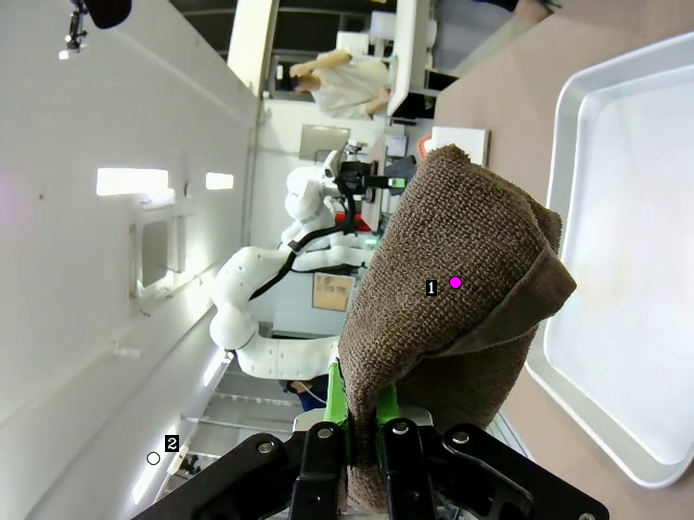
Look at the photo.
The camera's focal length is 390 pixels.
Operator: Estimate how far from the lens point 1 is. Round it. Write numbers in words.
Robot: ten centimetres
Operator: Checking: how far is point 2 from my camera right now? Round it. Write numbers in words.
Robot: two hundred ninety-nine centimetres
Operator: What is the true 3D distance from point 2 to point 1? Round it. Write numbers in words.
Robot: three hundred seventy-eight centimetres
